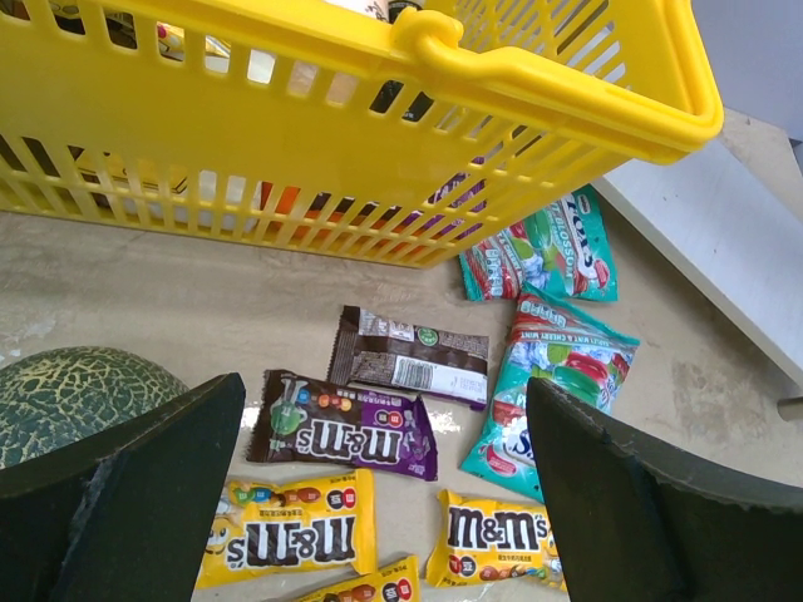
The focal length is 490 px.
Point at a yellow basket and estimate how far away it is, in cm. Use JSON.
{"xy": [377, 50], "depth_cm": 15.7}
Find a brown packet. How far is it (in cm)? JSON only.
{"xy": [408, 358], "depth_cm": 36.4}
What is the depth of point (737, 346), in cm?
55.3
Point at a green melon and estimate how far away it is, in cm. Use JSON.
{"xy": [63, 395], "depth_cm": 19.3}
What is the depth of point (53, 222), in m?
0.317
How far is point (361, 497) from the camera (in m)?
0.326
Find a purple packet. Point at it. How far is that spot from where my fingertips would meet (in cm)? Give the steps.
Where the fingertips would meet: pixel (382, 386), depth ≈ 14.8 cm
Purple packet: pixel (341, 433), depth ≈ 32.8 cm
Forward = object depth − fingertip depth = 32.8 − 14.8 = 18.0 cm
Right of the fingertips ≈ -3.7 cm
Down from the fingertips ≈ 6.2 cm
Total distance = √(forward² + right² + down²) = √(18.0² + (-3.7)² + 6.2²) = 19.4 cm
